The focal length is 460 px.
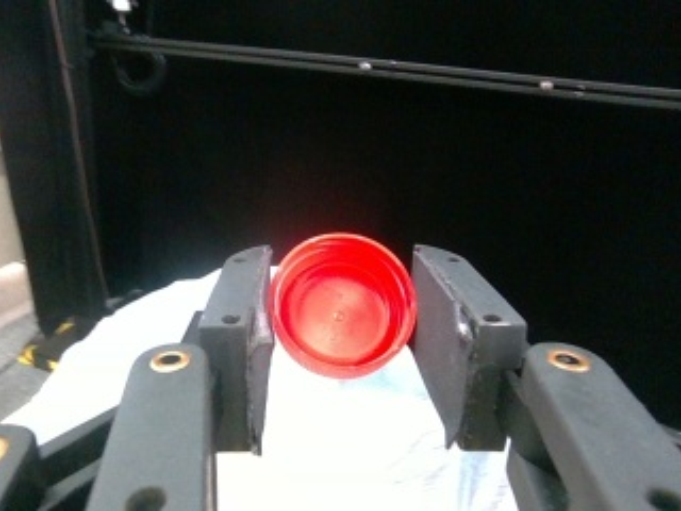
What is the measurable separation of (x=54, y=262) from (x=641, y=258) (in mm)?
1719

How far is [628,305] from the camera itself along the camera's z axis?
120.9 centimetres

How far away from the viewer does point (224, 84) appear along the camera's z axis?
1.341 meters

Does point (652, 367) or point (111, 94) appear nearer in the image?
point (652, 367)

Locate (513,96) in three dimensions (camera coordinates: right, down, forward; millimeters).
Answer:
(410, -378, 1139)

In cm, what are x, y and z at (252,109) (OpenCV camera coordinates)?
(-26.2, -42.9, 133.9)

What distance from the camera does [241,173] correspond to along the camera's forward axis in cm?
141.6

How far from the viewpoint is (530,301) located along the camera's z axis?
4.190 ft

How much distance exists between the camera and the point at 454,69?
1.149 metres

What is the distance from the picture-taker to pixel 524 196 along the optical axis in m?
1.199

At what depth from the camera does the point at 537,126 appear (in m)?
1.144

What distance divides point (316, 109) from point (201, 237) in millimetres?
587

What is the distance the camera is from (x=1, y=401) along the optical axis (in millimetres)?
1347

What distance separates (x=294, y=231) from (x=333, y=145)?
288 mm

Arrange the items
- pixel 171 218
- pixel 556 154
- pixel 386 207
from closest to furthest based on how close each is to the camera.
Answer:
pixel 556 154 → pixel 386 207 → pixel 171 218

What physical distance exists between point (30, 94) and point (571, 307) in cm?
159.4

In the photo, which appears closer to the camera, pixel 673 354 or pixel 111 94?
pixel 673 354
